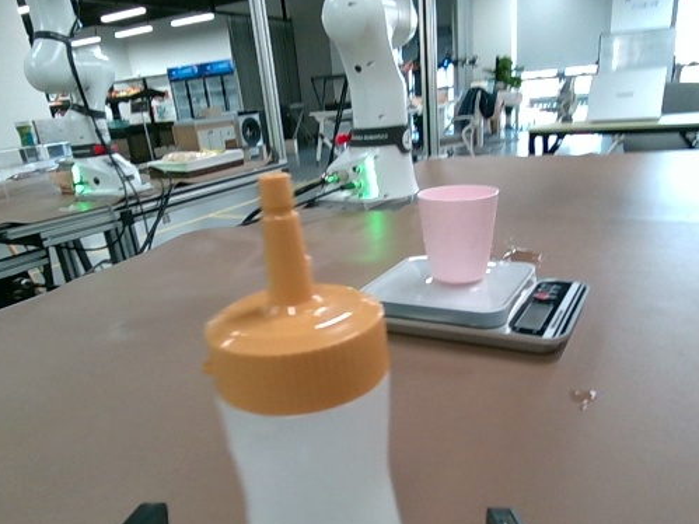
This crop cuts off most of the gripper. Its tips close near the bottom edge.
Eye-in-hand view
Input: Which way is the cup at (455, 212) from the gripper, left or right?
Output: right
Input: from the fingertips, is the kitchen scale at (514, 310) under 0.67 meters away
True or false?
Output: true
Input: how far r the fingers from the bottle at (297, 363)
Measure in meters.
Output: 0.058
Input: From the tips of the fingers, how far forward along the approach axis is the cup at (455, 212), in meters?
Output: 0.329
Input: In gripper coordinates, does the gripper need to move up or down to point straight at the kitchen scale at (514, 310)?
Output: up
